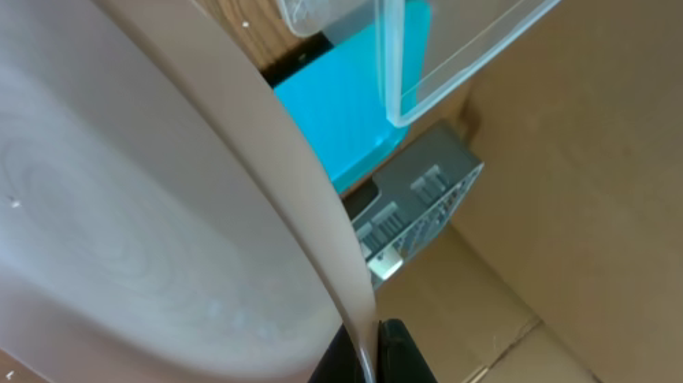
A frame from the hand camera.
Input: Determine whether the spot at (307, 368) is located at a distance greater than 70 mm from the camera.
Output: Yes.
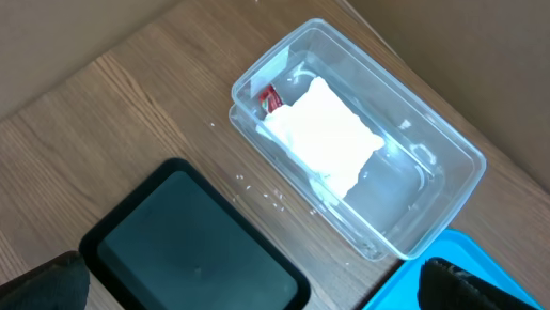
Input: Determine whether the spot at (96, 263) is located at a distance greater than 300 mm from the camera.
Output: Yes.
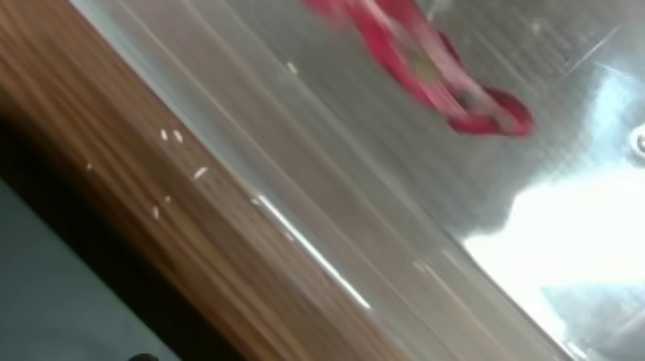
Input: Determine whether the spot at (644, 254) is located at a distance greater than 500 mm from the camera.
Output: No.
